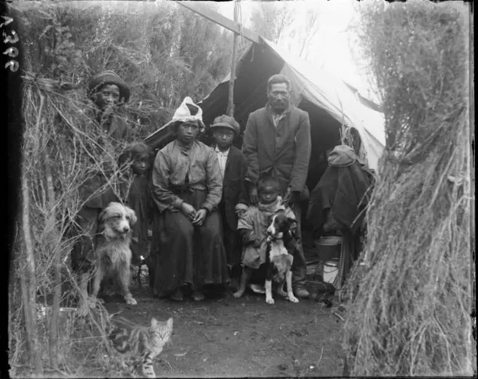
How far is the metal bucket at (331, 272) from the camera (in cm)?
628.1
